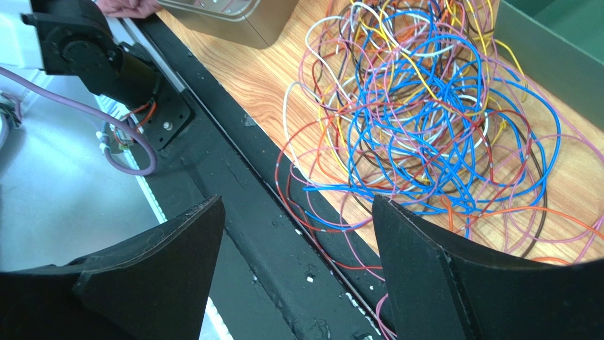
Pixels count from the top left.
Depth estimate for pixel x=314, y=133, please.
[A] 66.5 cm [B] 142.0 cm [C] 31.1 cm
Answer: C
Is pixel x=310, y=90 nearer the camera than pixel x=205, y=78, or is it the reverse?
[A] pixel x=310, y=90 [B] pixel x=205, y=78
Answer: A
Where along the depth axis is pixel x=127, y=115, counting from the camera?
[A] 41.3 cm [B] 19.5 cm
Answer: A
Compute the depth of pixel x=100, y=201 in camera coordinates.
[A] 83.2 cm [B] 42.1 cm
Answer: B
